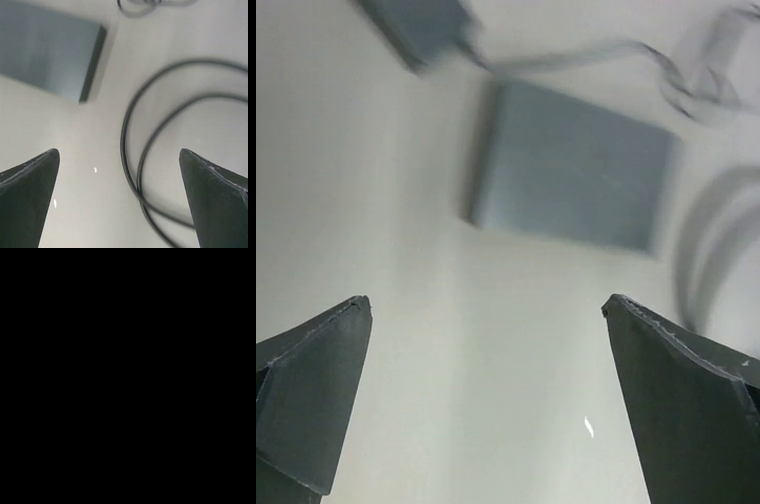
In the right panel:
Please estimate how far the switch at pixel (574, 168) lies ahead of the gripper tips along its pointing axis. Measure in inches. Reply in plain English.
Along the tool axis, the switch at pixel (574, 168) sits beyond the tool tip by 6.2 inches.
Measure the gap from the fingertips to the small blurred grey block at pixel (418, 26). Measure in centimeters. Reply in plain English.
The gap between the jaw tips and the small blurred grey block at pixel (418, 26) is about 17.7 centimeters.
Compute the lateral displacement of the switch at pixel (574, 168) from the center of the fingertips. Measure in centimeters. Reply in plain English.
Lining my fingers up with the switch at pixel (574, 168) takes a sideways move of 6.3 centimeters right.
